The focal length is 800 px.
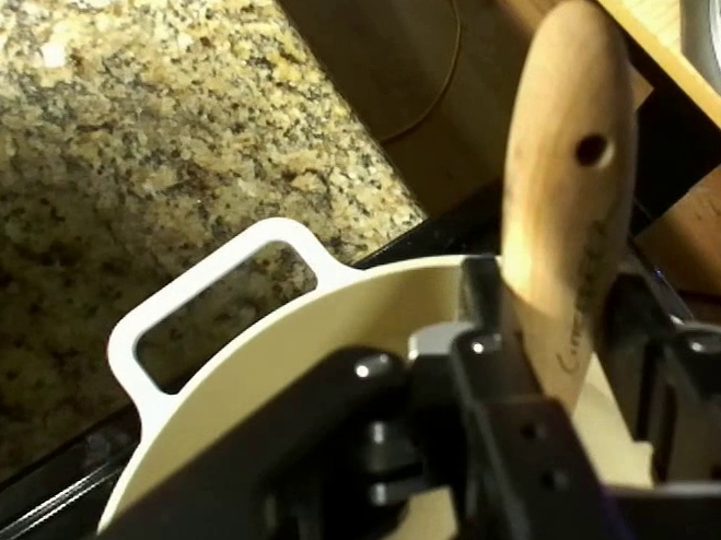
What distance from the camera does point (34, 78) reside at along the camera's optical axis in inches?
18.47

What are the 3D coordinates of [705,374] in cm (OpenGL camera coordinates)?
(5.1, -1.5, -11.6)

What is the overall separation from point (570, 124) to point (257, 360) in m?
0.16

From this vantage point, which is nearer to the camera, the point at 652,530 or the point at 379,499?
the point at 652,530

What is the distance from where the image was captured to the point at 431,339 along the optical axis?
0.462 feet

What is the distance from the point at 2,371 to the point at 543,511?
0.40 metres

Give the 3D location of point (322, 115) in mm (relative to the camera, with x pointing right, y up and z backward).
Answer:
(-22, 92, -475)

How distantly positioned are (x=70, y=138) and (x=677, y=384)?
1.355ft

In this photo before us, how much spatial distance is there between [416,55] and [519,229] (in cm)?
136.4

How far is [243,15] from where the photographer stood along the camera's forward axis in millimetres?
489

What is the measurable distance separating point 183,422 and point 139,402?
1.7cm

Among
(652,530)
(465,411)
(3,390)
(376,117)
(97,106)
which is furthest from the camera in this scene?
(376,117)

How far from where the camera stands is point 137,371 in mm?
269

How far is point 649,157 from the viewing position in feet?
2.11

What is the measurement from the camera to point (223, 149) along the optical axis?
18.30 inches

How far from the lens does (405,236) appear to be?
1.293 feet

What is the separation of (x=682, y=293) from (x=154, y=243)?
3.723 ft

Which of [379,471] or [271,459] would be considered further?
[379,471]

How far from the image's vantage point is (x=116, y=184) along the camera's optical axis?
0.46 meters

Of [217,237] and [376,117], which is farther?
[376,117]

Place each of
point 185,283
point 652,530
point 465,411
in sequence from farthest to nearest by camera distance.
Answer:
point 185,283 > point 465,411 > point 652,530

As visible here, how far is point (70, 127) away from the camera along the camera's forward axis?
462 millimetres

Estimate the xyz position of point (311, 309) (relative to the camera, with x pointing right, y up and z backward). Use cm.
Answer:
(-1.6, -1.3, -27.1)
